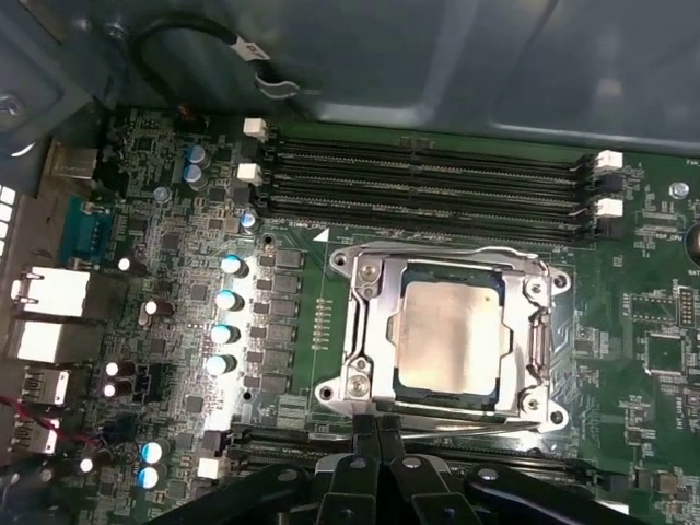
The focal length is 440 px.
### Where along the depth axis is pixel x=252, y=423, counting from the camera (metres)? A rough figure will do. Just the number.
0.18

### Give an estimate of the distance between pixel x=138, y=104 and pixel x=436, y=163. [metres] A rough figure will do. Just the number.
0.14

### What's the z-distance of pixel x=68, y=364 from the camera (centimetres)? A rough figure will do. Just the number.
17

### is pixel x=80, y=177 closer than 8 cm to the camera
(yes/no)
No

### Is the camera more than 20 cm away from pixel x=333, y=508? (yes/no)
No

